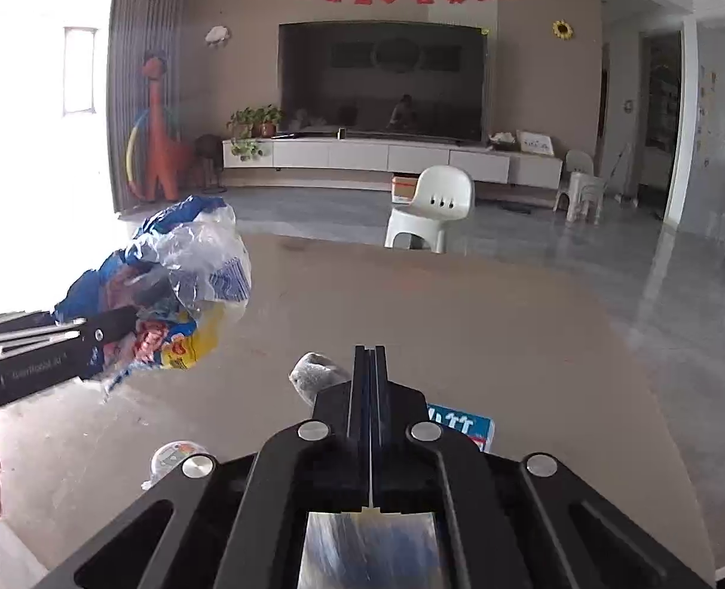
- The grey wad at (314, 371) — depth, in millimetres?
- around 332 mm
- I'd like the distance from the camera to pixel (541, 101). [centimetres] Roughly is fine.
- around 237 cm
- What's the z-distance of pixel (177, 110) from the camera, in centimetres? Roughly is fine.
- around 262 cm
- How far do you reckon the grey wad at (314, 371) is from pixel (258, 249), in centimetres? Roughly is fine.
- around 39 cm
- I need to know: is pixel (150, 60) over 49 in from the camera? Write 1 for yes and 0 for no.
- 1
